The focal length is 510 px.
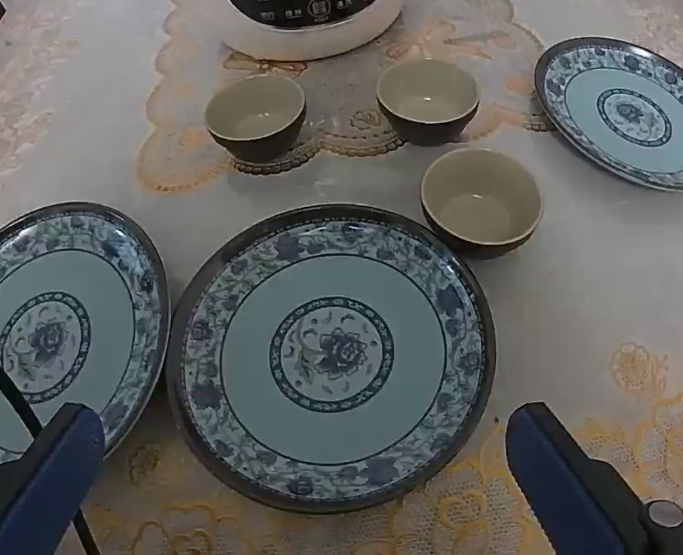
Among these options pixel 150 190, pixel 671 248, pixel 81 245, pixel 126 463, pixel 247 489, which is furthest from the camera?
pixel 150 190

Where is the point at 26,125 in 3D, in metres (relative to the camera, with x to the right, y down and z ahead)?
(-0.263, -0.127, 0.355)

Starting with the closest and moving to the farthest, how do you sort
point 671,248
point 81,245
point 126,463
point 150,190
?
point 126,463
point 671,248
point 81,245
point 150,190

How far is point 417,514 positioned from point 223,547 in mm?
84

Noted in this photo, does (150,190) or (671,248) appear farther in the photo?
(150,190)

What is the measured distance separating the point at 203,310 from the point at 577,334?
18.2 cm

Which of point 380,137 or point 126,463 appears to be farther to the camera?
point 380,137

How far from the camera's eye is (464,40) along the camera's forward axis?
1.133ft

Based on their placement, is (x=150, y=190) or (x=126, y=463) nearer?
(x=126, y=463)

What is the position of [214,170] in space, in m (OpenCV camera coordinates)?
(-0.077, -0.065, 0.301)

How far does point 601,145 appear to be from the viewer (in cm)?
28.0

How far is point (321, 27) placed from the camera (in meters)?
0.30

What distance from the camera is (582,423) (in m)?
0.21

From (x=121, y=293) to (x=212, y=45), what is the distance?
0.23 metres

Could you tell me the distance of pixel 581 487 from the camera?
0.08 m

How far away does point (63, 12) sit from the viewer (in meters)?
0.46

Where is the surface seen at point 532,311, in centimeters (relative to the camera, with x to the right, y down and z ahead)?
(9.3, 1.7, 23.6)

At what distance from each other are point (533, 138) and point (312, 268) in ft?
0.53

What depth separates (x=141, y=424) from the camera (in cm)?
22.5

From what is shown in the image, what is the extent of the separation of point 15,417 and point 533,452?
0.25m

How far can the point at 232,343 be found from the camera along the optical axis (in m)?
0.24

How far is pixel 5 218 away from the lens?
0.30 meters
